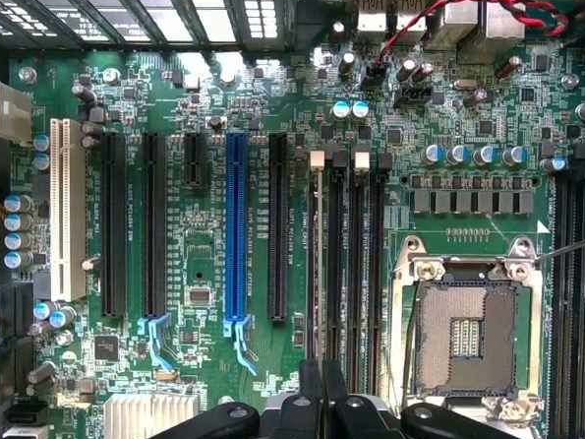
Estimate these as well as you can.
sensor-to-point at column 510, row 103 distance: 19.5 cm
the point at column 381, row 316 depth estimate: 19.4 cm
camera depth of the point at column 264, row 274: 19.5 cm
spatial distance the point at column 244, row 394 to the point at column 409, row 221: 12.1 cm
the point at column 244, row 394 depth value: 19.5 cm
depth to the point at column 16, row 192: 19.2 cm
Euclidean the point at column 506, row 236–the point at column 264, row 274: 12.4 cm
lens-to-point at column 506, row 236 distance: 19.5 cm
